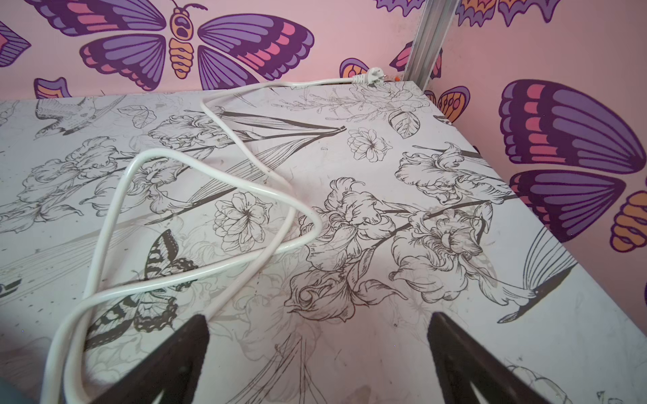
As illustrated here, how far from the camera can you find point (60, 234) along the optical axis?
198 millimetres

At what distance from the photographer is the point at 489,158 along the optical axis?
322 mm

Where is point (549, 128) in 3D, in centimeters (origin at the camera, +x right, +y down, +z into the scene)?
(25.2, -7.1, 24.6)

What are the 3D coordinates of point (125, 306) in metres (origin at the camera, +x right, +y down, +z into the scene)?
(-0.140, 0.074, 0.165)

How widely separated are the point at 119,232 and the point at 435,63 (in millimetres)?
506

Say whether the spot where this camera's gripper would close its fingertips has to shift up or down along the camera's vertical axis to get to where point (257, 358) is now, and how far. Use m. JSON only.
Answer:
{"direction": "down", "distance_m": 0.049}

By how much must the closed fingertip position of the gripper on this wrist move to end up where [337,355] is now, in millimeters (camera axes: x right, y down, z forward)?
(13, 49, 59)

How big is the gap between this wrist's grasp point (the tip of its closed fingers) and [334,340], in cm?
7.8

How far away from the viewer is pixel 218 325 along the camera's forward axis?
16.1cm

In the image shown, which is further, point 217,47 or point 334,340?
point 217,47

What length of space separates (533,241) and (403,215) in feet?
0.40

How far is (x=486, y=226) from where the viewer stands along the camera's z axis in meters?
0.23

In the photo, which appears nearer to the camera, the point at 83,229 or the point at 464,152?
the point at 83,229

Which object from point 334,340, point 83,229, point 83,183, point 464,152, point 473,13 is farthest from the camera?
point 473,13

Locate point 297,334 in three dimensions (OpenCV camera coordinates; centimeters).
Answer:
(-1.5, 9.0, 16.0)

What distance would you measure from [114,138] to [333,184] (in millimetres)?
275

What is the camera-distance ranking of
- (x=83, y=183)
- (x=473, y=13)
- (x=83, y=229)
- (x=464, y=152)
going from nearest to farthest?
(x=83, y=229), (x=83, y=183), (x=464, y=152), (x=473, y=13)

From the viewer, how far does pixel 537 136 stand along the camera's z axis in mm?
258

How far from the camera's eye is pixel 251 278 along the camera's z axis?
0.18 meters

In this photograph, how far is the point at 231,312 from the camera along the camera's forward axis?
166 millimetres

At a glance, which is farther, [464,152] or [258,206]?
[464,152]

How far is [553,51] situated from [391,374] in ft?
1.08

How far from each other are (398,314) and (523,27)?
32.8 cm

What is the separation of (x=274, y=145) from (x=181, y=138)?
0.12m

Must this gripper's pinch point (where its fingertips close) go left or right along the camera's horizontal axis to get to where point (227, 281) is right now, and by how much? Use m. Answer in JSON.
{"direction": "left", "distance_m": 0.072}

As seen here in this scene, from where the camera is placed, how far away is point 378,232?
215mm

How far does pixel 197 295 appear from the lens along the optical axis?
17.3 centimetres
